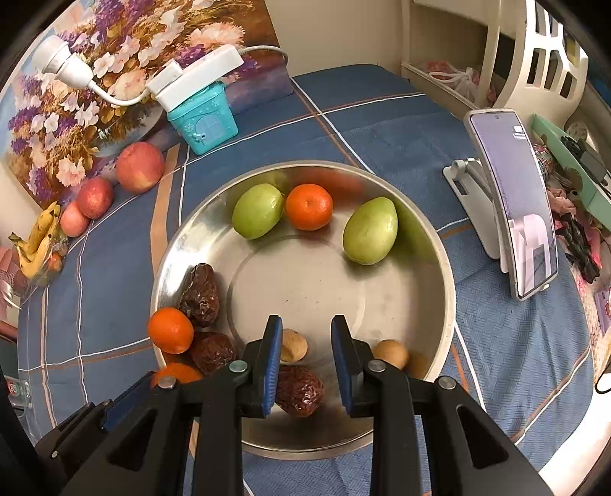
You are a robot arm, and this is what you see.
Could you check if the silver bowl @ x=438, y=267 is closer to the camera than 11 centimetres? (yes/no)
No.
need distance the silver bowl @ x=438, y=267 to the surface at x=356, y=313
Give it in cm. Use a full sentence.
A straight line from the silver bowl @ x=438, y=267 to the surface at x=356, y=313 would be 6.9 centimetres long.
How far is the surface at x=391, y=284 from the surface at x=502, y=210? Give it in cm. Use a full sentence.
Taking depth into account, the surface at x=391, y=284 and the surface at x=502, y=210 are 11.0 centimetres apart.
